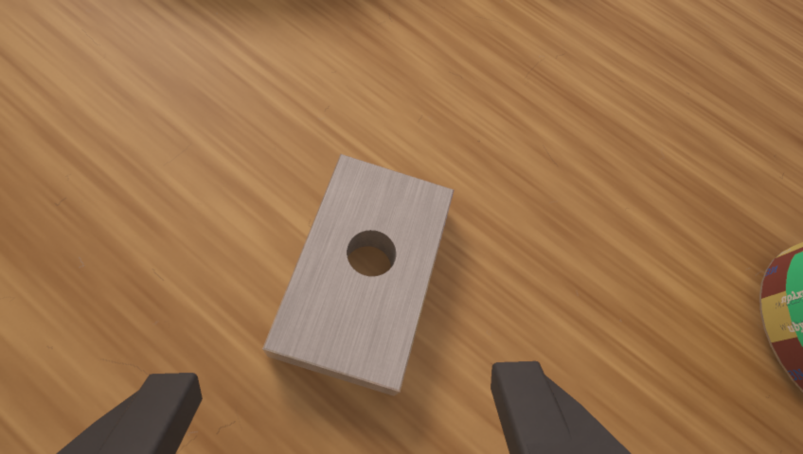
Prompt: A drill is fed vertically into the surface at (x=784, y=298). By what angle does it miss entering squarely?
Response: Roughly 90 degrees

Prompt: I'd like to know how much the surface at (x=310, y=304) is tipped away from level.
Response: Roughly 0 degrees

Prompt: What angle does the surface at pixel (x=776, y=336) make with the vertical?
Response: Roughly 0 degrees

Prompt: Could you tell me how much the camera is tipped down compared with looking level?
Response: Roughly 65 degrees

